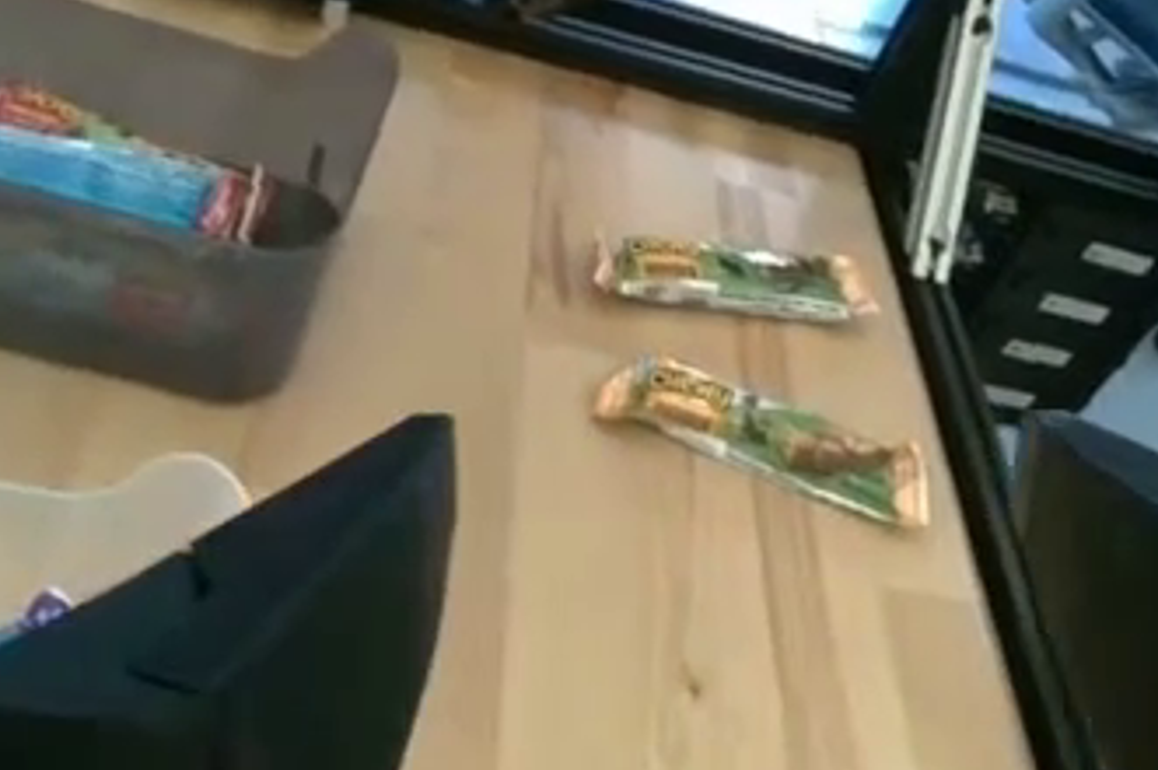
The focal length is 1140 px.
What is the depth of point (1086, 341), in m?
0.762
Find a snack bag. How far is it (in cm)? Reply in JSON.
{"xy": [855, 470], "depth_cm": 45.2}
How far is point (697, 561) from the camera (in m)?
0.412
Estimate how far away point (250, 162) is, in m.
0.481
